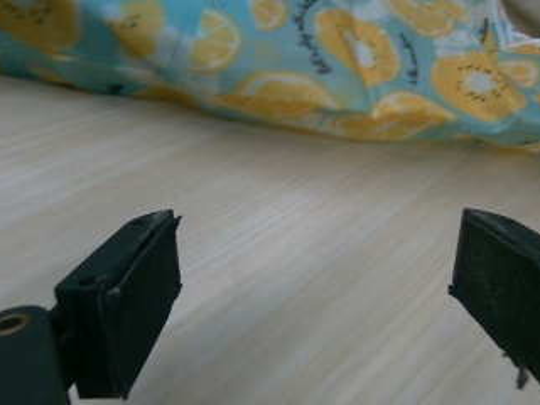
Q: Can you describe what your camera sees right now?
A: A teal fabric item printed with yellow fruit slices lies on a pale wood-grain surface, with the two dark jaws of my gripper in the foreground.
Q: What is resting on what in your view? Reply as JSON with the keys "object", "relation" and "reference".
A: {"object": "teal fabric item with yellow fruit print", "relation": "on", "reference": "pale wood-grain surface"}
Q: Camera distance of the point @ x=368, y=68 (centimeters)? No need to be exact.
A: 17 centimeters
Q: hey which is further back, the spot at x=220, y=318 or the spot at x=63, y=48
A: The spot at x=63, y=48
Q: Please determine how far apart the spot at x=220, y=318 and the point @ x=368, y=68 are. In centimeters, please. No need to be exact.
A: 13 centimeters
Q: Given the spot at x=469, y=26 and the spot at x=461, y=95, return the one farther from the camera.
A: The spot at x=469, y=26
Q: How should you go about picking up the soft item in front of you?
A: Pinch a loose fold of the fabric between the jaws and lift it gently.
